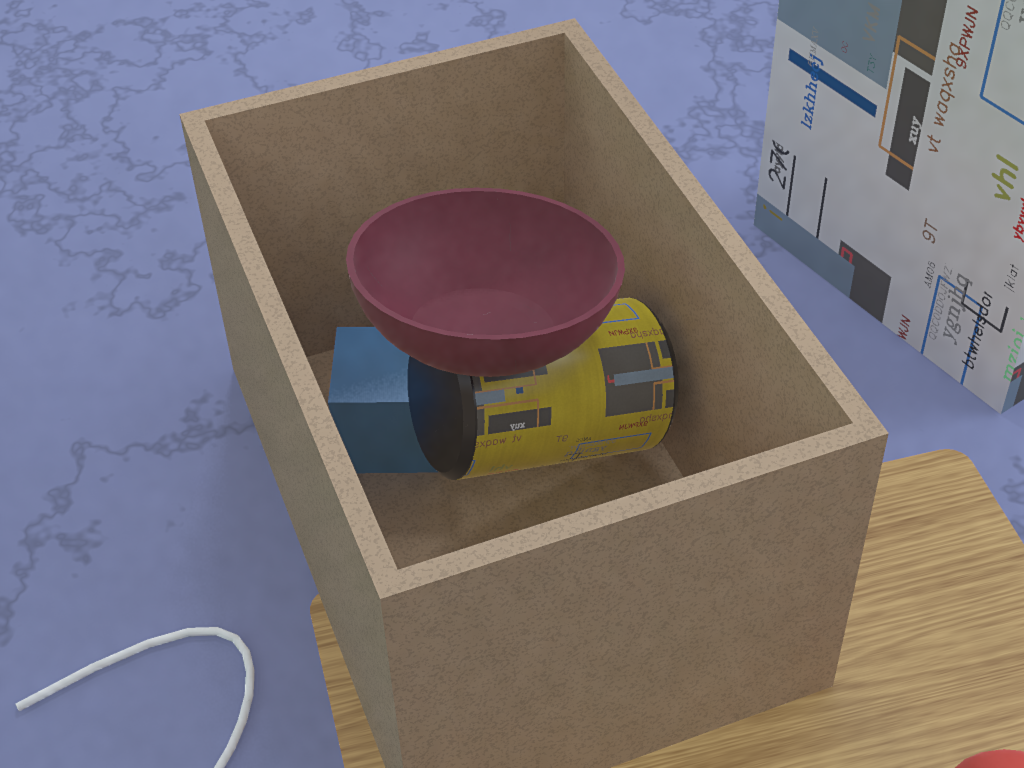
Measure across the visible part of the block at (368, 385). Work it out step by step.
Physical span ≈ 7.6 cm
Opposite edges: (354, 327), (391, 472)
Apparent span = √((391 − 354)² + (472 − 327)²) = 150 px
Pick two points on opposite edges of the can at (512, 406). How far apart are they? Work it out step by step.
Physical span ≈ 12.6 cm
Opposite edges: (415, 433), (675, 362)
Apparent span = √((675 − 415)² + (433 − 362)²) = 270 px
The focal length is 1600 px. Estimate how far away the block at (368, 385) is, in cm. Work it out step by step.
Depth = focal length × physical span ÷ apparent span = 1600 × 7.6 ÷ 150 = 81.1 cm
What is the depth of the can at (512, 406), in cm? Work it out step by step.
Depth = focal length × physical span ÷ apparent span = 1600 × 12.6 ÷ 270 = 74.7 cm
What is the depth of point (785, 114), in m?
0.869
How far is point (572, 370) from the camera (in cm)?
72.0
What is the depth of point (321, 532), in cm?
67.2
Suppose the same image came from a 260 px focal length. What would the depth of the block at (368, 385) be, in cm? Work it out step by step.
Depth = focal length × physical span ÷ apparent span = 260 × 7.6 ÷ 150 = 13.2 cm
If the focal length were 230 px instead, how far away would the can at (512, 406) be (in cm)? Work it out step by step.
Depth = focal length × physical span ÷ apparent span = 230 × 12.6 ÷ 270 = 10.7 cm
